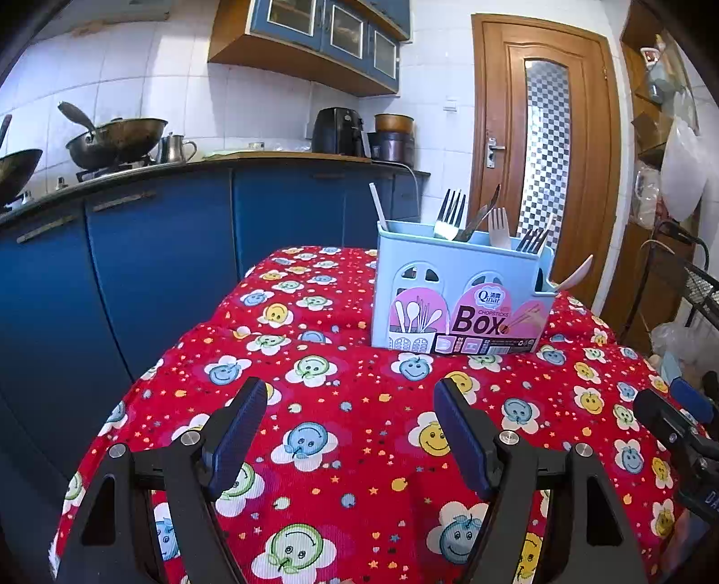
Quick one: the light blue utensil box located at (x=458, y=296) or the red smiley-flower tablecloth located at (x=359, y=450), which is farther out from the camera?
the light blue utensil box
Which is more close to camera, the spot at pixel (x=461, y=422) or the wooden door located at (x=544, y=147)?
the spot at pixel (x=461, y=422)
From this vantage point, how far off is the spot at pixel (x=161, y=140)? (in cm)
about 70.9cm
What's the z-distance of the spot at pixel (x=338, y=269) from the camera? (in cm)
about 44.8cm
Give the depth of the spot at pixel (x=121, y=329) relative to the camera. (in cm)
about 46.1cm
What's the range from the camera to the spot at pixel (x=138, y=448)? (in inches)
about 4.7in
